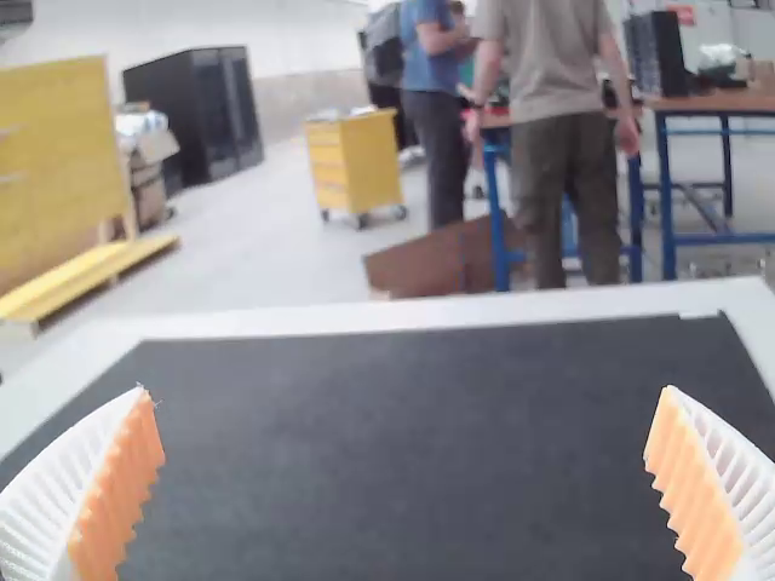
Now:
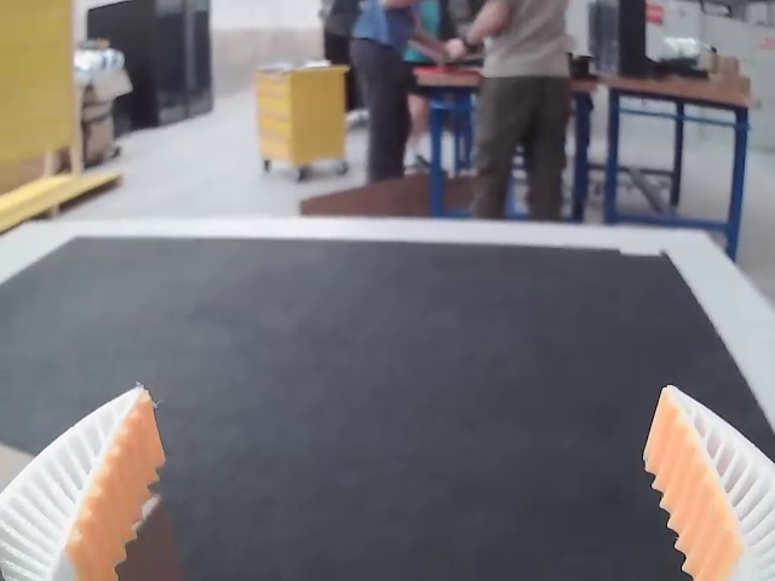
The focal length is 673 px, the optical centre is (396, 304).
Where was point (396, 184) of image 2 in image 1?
[457, 230]
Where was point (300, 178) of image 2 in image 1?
[361, 227]
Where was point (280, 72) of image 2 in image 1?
[328, 121]
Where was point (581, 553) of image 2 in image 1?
out of view
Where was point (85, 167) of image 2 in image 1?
[140, 231]
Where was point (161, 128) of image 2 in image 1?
[214, 183]
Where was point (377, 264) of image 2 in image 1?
[445, 357]
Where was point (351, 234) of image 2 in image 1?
[417, 321]
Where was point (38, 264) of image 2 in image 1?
[107, 373]
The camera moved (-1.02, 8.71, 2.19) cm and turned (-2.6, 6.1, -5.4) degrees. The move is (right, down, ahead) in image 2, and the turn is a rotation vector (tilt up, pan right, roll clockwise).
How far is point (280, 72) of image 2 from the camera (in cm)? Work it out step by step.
Same point in image 1: (328, 121)
Lens distortion: too large to triangulate
Estimated depth ≈ 461.2 cm
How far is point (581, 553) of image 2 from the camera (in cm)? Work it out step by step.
Same point in image 1: out of view, so can't triangulate
Estimated depth ≈ 38.1 cm
